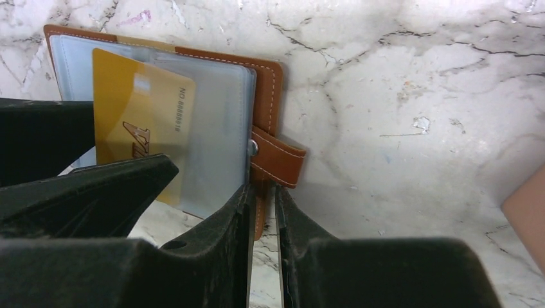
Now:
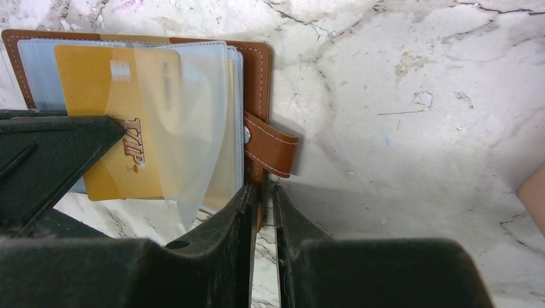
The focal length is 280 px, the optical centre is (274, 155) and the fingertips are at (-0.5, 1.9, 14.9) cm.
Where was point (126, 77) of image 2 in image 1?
[146, 91]
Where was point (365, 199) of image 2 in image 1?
[365, 211]
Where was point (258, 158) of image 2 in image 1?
[265, 170]
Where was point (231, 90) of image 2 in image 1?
[241, 106]
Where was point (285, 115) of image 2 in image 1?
[292, 133]
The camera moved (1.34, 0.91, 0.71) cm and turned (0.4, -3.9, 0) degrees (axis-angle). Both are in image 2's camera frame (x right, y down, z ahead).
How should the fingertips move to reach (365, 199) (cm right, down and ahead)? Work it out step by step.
Same point in image 1: (365, 211)
Lens distortion: small
Corrected for the turn = (365, 211) rotated by (-0.4, 3.9, 0) degrees = (387, 214)
Parallax in x = 387 − 365 = 22 px
Pixels from centre = 387 − 274 = 113 px
Depth = (focal length × move right − pixels from centre × move ahead) / parallax = (280 × 1.34 − 113 × 0.71) / 22 = (375.2 − 80.23) / 22 = 294.97 / 22 = 13.4 cm
Right of the camera = (x − centre x) × depth / focal length = (365 − 274) × 13.4 / 280 = 4.4 cm
Down from the camera = (y − centre y) × depth / focal length = (199 − 155) × 13.4 / 280 = 2.1 cm
From the fingertips = (right, down, depth) − fingertips = (4.4, 2.1, 13.4) − (-0.5, 1.9, 14.9) = (4.9, 0.2, -1.5) cm
Between the fingers? maybe
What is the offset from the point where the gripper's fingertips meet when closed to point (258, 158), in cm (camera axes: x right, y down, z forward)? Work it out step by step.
Same point in image 1: (265, 170)
Lens distortion: small
Corrected for the turn = (265, 170) rotated by (-0.4, 3.9, 0) degrees = (284, 172)
Parallax in x = 284 − 258 = 26 px
Pixels from centre = 284 − 274 = 10 px
Depth = (focal length × move right − pixels from centre × move ahead) / parallax = (280 × 1.34 − 10 × 0.71) / 26 = (375.2 − 7.1) / 26 = 368.1 / 26 = 14.2 cm
Right of the camera = (x − centre x) × depth / focal length = (258 − 274) × 14.2 / 280 = -0.8 cm
Down from the camera = (y − centre y) × depth / focal length = (158 − 155) × 14.2 / 280 = 0.2 cm
From the fingertips = (right, down, depth) − fingertips = (-0.8, 0.2, 14.2) − (-0.5, 1.9, 14.9) = (-0.3, -1.7, -0.7) cm
Between the fingers? maybe
